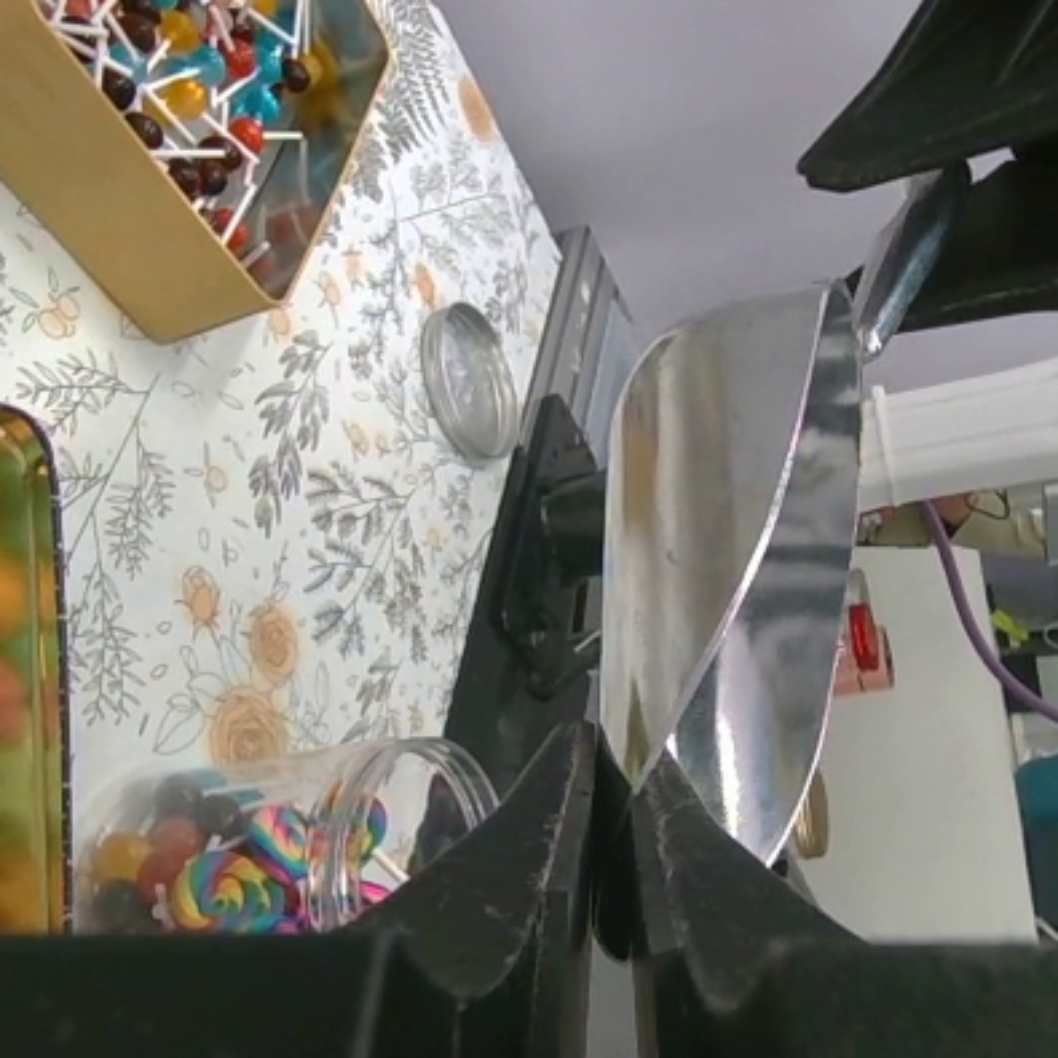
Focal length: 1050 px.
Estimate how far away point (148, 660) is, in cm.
34.1
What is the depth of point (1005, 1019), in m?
0.032
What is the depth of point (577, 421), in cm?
72.6
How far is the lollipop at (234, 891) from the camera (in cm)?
30.1
